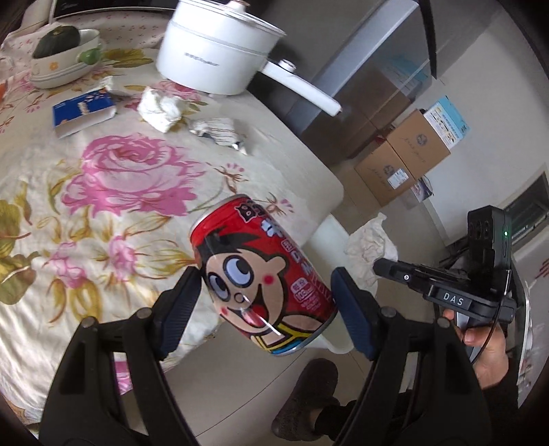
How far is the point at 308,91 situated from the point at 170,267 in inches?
16.79

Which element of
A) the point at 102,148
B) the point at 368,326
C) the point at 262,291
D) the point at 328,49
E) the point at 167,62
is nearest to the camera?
the point at 368,326

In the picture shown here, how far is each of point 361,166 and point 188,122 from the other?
3.967ft

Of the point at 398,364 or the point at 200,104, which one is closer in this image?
the point at 398,364

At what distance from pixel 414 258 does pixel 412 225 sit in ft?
1.30

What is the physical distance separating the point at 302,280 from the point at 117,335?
0.294 feet

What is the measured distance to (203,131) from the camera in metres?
0.26

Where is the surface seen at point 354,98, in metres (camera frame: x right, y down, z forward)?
(0.258, -0.339, 0.501)

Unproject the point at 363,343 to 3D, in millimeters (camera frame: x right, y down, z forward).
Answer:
(41, 53, 69)

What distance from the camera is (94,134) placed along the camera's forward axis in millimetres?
191

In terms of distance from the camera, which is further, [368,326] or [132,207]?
[132,207]

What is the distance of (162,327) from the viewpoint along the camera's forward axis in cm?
6.7

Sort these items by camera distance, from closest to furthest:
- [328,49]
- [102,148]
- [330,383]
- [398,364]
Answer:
[398,364]
[102,148]
[328,49]
[330,383]

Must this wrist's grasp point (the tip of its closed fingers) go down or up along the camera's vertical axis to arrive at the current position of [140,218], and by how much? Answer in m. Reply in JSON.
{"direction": "up", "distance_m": 0.033}

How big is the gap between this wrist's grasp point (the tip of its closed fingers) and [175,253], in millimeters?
100

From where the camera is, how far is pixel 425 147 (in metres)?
0.92

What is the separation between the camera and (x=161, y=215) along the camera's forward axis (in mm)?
196

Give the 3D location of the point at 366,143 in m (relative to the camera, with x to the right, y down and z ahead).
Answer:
(0.610, -0.436, 1.119)

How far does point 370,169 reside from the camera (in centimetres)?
119.9

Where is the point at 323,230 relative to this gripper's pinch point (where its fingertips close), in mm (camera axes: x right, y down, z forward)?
(127, -3, 316)

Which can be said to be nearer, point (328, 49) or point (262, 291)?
point (262, 291)

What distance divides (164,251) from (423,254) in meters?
1.80

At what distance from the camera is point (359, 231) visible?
215 mm

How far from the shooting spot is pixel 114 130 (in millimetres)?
211

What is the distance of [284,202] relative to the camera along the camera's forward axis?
11.70 inches

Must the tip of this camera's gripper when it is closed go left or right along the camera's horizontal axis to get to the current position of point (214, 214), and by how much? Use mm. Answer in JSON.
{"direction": "left", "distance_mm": 27}

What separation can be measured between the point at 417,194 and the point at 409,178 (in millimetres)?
1195
